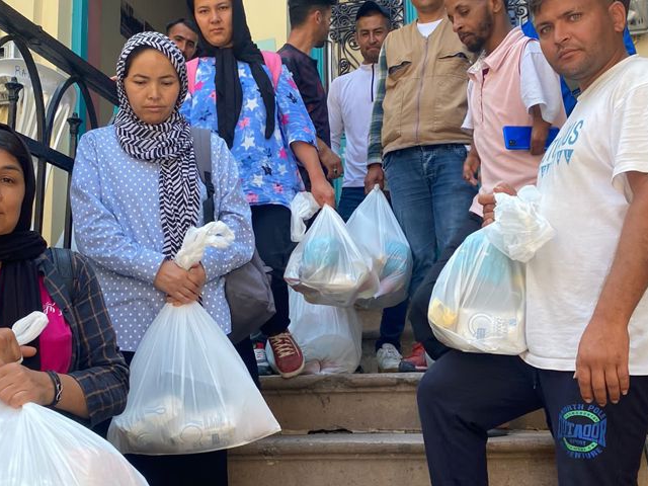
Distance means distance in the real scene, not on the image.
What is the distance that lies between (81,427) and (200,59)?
2.20m

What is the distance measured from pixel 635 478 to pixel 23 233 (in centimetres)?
172

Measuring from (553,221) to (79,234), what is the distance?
149 cm

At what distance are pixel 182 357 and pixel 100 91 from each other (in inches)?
68.3

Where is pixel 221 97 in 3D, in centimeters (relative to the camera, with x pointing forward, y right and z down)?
(357, -44, -62)

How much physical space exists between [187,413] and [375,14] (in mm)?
3176

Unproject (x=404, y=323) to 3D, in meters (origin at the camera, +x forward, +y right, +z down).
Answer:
(4.21, 0.40, 0.40)

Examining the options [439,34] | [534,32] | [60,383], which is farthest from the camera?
[439,34]

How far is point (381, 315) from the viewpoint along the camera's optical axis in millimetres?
4620

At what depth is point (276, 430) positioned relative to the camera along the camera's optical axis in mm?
2552

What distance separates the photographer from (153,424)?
2434 mm

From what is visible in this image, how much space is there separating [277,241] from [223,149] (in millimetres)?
624

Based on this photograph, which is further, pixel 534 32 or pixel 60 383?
pixel 534 32

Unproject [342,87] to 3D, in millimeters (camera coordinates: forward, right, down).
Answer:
(4999, 112, -928)

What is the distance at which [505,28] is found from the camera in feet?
11.2

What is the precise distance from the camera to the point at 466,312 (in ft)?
7.59

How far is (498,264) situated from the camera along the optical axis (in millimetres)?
2332

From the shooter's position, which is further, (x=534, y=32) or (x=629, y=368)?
(x=534, y=32)

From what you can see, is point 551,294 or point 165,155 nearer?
point 551,294

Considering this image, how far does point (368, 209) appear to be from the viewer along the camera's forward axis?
3958mm

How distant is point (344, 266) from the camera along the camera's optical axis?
3528 millimetres

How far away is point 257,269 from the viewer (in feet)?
9.84

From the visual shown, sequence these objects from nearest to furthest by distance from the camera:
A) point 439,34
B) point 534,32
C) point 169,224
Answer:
point 169,224, point 534,32, point 439,34
